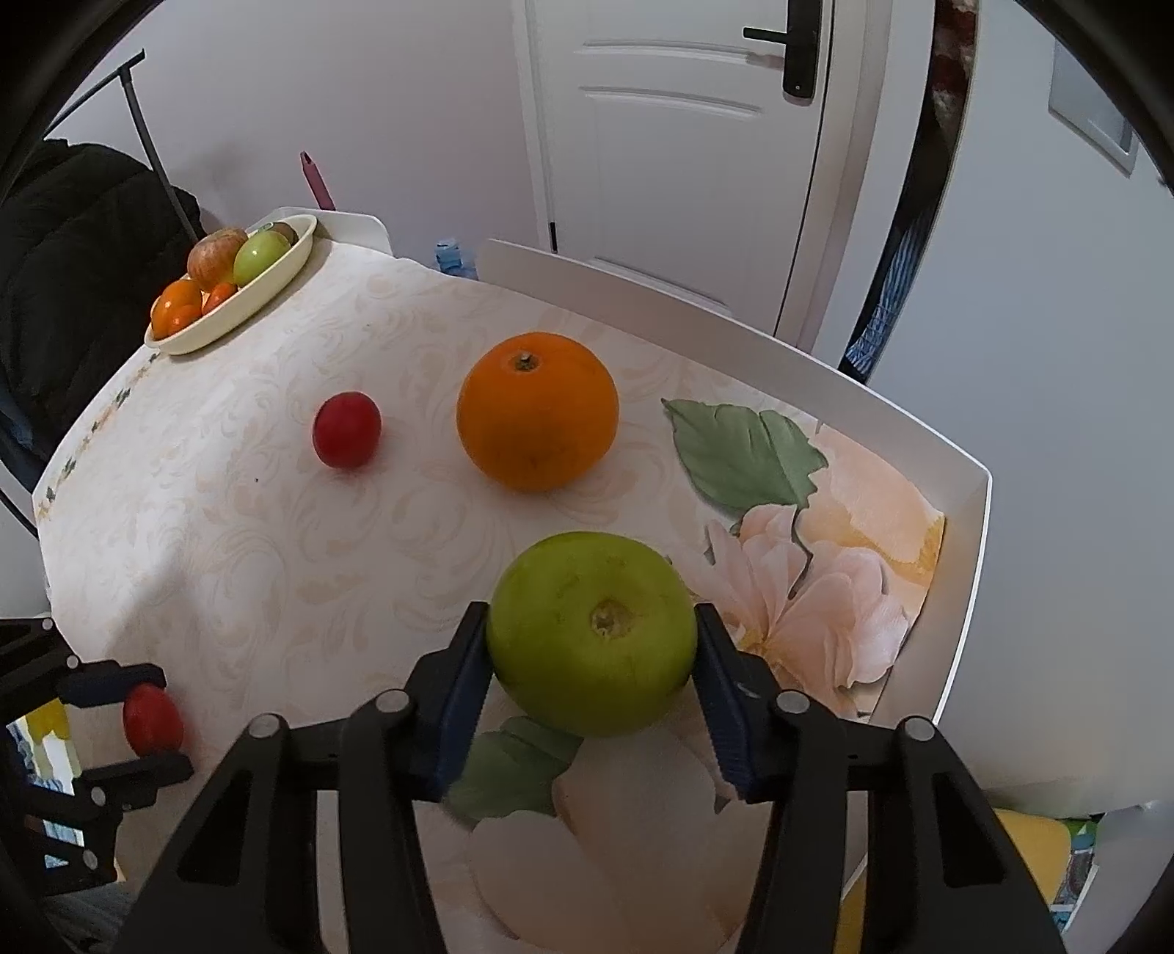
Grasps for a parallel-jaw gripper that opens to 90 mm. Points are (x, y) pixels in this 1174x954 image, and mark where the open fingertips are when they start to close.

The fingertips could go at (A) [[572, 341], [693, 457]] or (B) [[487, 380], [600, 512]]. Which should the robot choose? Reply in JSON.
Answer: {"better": "B", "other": "slips"}

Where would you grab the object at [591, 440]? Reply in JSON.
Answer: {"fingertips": [[437, 457], [645, 412]]}

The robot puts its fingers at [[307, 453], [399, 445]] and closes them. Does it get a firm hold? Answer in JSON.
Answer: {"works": true}

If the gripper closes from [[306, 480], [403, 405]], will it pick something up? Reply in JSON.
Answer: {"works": true}

